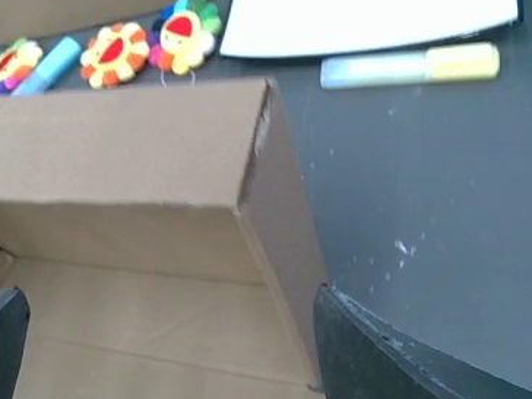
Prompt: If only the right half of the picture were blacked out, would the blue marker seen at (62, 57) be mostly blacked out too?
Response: No

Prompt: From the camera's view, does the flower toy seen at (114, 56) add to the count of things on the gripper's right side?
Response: No

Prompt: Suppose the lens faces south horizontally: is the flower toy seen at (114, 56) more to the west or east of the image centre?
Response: East

